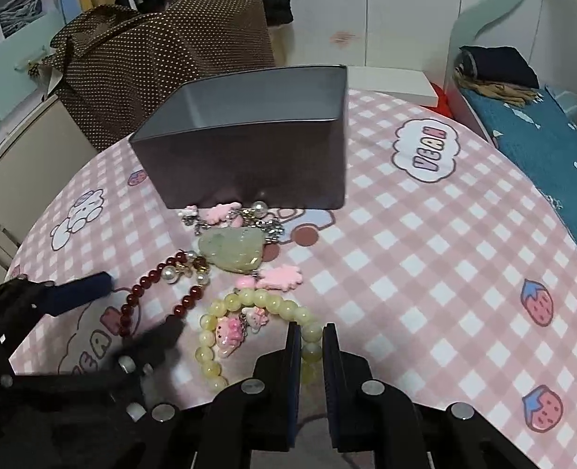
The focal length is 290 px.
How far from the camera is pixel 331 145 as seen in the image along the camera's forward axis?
0.152 meters

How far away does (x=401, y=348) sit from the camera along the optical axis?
129 millimetres

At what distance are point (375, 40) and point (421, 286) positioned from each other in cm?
127.6

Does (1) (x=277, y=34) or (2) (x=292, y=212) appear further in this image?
(1) (x=277, y=34)

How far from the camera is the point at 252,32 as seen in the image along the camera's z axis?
2.379 ft

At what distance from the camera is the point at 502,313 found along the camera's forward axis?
12.7 centimetres

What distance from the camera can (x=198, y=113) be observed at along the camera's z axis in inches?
9.67

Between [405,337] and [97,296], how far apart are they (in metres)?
0.195

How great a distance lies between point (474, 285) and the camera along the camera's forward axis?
5.55 inches

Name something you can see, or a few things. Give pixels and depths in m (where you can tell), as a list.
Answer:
- grey tin box (254, 160): 0.171 m
- pale green carved pendant (230, 250): 0.172 m
- little pink charm (230, 334): 0.141 m
- pale yellow bead bracelet (259, 325)
- brown dotted bag (169, 48): 0.499 m

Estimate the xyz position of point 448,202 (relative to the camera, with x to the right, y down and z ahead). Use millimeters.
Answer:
(112, -24, 182)

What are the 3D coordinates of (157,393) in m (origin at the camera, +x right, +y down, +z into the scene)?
(-0.074, 0.085, 0.131)

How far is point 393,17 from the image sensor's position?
2.990 ft

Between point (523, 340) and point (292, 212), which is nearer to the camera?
point (523, 340)

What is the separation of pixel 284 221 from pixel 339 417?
0.139 m

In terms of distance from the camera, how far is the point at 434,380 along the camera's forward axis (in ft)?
0.376

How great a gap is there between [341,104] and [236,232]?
9.9cm
